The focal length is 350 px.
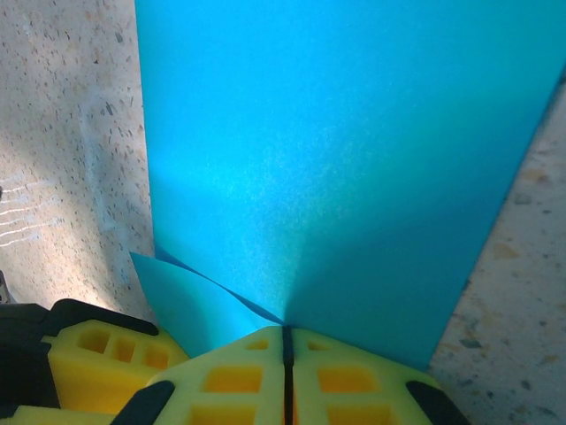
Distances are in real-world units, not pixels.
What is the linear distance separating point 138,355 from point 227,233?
6.7 cm

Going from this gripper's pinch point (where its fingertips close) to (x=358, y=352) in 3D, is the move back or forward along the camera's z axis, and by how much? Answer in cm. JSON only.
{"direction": "back", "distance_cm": 2.0}

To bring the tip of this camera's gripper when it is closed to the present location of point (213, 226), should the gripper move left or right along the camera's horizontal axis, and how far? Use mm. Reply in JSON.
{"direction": "left", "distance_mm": 22}

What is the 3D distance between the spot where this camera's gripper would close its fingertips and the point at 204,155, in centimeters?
5.6

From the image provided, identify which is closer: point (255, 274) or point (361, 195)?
point (361, 195)

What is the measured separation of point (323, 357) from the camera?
0.071 meters

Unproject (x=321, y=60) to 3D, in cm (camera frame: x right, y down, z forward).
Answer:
(0.7, -2.9, 6.4)

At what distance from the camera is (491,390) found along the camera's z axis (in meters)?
0.061

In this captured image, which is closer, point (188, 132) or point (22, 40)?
point (188, 132)

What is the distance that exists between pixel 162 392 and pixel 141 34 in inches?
3.64

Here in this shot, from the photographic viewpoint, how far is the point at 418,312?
0.066 m

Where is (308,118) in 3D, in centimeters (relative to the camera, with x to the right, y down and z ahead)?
(0.5, -2.0, 7.0)

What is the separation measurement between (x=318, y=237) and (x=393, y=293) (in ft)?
0.064

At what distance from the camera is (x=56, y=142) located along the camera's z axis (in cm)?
16.9

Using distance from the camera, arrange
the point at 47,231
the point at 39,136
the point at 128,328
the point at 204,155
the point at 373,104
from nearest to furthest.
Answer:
the point at 373,104
the point at 204,155
the point at 128,328
the point at 39,136
the point at 47,231

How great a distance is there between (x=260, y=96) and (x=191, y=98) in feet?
0.083

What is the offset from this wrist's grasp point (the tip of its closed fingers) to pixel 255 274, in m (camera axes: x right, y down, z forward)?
(-0.009, -0.018, 0.002)

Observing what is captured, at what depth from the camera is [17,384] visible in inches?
4.56

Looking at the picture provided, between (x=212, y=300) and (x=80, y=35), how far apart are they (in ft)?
0.340

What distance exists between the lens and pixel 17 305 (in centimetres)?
12.2

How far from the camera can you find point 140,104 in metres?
0.109

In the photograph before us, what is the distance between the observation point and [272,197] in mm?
82

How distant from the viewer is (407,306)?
6.7 cm

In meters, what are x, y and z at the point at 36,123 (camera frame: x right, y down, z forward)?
(-0.130, -0.048, 0.179)

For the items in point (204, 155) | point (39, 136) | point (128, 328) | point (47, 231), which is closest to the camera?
point (204, 155)

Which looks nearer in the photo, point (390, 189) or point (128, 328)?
point (390, 189)

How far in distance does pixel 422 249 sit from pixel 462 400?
0.031 meters
